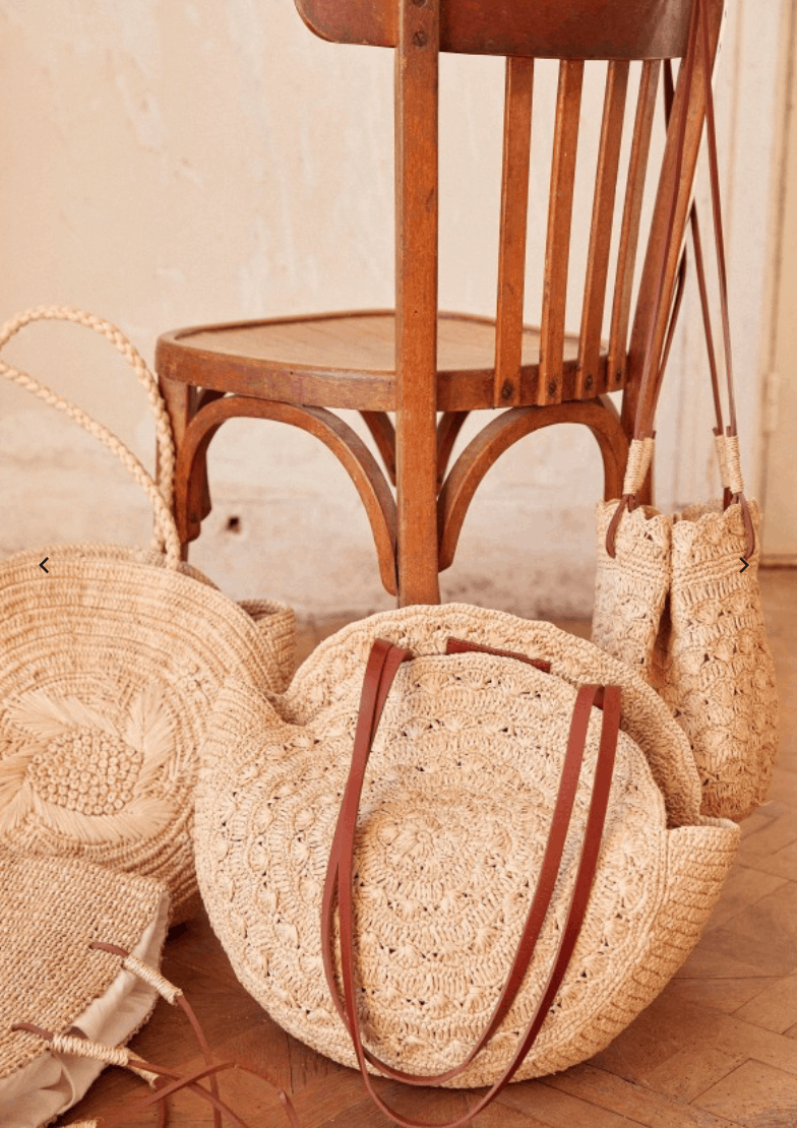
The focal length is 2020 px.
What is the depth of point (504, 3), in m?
1.649
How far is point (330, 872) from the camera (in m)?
1.595
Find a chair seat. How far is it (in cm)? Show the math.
Pixel: (353, 360)
Edge pixels: (160, 353), (620, 383)
Size in pixels = √((620 − 160)² + (383 − 353)²) = 461 px
Physical size ≈ 43.0 cm
Distance from the camera = focal length × physical size ÷ size in pixels = 2020 × 43.0 ÷ 461 = 188.4 cm
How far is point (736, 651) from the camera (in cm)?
173.1
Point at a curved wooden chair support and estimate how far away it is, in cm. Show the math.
Pixel: (306, 423)
Edge pixels: (186, 432), (394, 502)
Size in pixels = √((394 − 186)² + (502 − 432)²) = 219 px
Physical size ≈ 20.0 cm
Distance from the camera = focal length × physical size ÷ size in pixels = 2020 × 20.0 ÷ 219 = 184.5 cm
